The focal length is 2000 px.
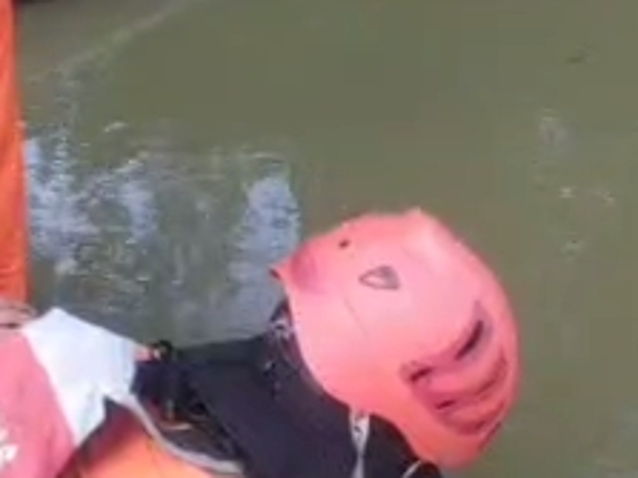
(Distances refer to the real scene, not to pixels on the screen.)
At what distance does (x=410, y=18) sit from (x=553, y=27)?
1.67ft

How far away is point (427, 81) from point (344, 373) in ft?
14.4

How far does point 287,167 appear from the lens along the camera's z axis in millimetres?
5776

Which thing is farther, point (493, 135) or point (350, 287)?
point (493, 135)

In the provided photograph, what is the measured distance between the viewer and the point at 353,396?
2.07 meters

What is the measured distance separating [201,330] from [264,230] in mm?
629

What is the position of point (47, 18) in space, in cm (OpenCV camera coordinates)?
(-94, -76, 693)

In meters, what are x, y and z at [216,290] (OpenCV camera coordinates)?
(-0.26, 0.13, 4.99)

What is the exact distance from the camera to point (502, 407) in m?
2.18

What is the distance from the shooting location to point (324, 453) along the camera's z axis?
2072mm

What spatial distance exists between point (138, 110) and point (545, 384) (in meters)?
2.13

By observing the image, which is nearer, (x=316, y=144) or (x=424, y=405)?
(x=424, y=405)

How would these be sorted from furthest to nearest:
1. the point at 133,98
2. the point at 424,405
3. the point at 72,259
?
the point at 133,98 > the point at 72,259 > the point at 424,405

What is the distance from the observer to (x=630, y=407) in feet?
14.5

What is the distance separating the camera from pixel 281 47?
6.76 metres

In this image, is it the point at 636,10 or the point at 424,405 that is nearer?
the point at 424,405

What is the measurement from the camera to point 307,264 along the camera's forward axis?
215 cm

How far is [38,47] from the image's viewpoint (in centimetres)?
670

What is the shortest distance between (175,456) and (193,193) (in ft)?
11.8

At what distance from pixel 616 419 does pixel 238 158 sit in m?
1.82

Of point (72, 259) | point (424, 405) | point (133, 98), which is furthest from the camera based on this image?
point (133, 98)

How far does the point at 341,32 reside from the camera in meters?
6.93

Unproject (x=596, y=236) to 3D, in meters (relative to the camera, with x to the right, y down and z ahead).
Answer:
(0.72, -0.01, 5.26)
